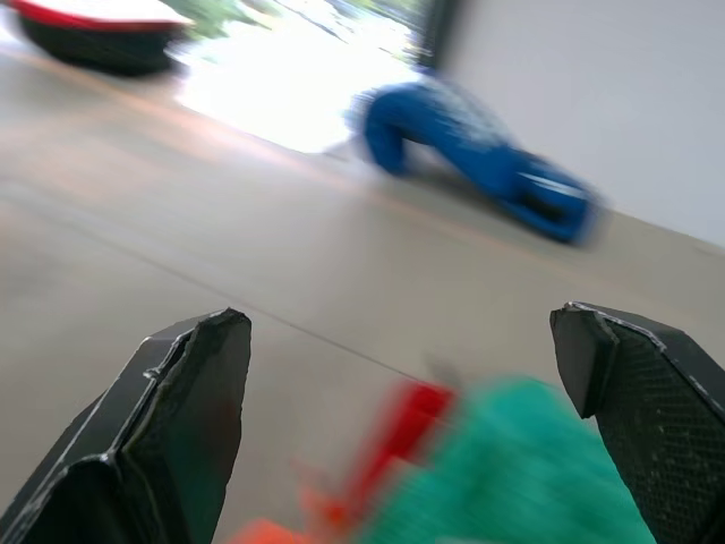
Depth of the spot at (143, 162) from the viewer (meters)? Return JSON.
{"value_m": 0.394}

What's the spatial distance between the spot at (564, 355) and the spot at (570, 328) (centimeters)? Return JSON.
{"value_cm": 0.7}

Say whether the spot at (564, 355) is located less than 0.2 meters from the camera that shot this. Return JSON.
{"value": true}

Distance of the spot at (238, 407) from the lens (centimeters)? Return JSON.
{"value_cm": 8.9}

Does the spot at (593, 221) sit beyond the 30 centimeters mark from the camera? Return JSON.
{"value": true}

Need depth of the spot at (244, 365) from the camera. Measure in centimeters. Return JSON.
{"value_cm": 9.5}

